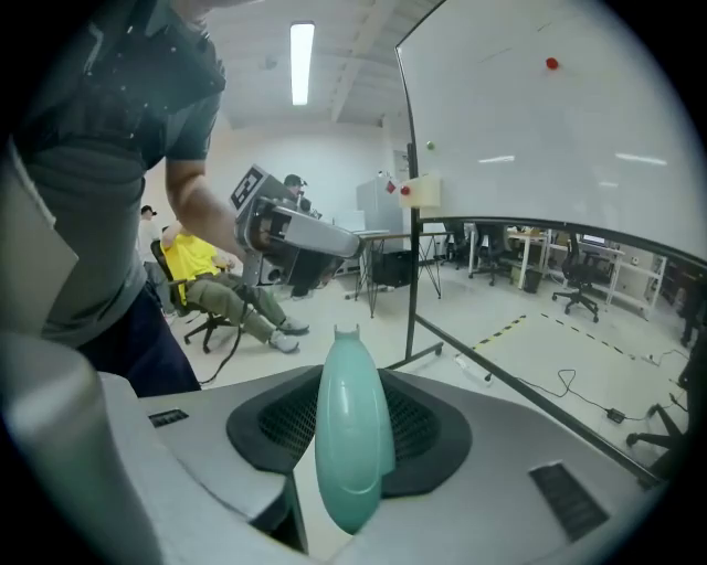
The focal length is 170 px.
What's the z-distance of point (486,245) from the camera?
approximately 231 centimeters
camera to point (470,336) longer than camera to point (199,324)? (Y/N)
N
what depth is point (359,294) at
approximately 250 centimeters
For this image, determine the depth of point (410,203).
approximately 59 centimeters
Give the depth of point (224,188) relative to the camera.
approximately 243 centimeters
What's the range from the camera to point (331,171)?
approximately 285 centimeters
